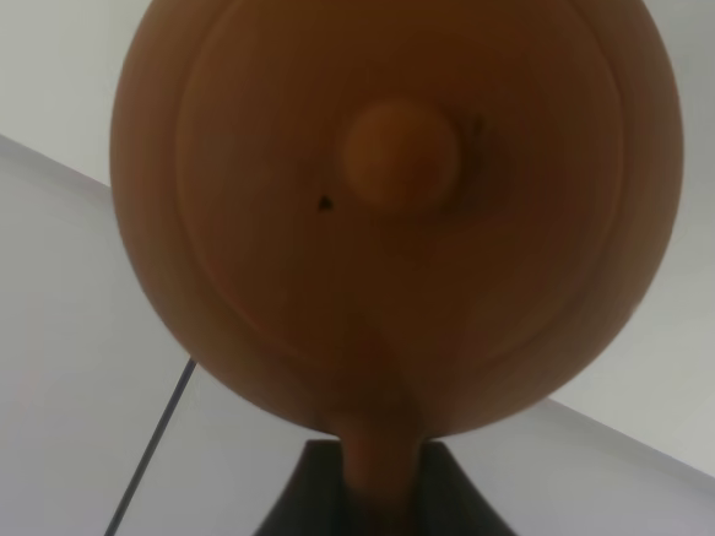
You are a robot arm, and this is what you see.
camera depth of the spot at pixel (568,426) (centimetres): 40
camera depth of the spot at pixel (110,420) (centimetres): 37
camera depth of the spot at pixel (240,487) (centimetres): 39
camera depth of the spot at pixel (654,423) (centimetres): 39
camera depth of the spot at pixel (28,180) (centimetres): 35
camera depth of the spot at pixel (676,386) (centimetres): 36
